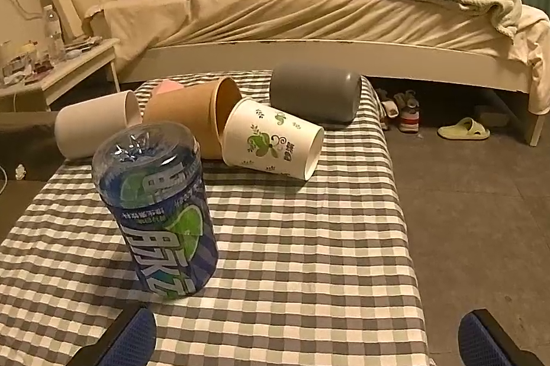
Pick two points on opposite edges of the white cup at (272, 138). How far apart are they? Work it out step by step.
Physical size ~ 5.8 cm
Endpoints: (266, 171), (279, 110)
Apparent size = sqrt((279 - 266)**2 + (171 - 110)**2) = 62 px
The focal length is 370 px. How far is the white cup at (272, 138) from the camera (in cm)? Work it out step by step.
Depth = focal length * physical size / apparent size = 370 * 5.8 / 62 = 34.6 cm
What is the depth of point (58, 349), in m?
0.200
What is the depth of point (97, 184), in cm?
19.4
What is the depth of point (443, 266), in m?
0.930
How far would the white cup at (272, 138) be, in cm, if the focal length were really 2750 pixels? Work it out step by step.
Depth = focal length * physical size / apparent size = 2750 * 5.8 / 62 = 257.3 cm
